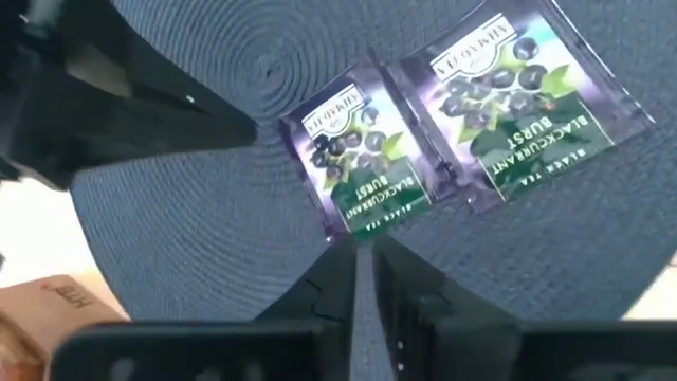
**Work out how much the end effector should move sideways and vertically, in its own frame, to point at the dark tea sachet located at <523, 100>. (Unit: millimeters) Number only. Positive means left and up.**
[-64, 42]

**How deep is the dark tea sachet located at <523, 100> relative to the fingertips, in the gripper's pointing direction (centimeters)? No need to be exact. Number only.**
5

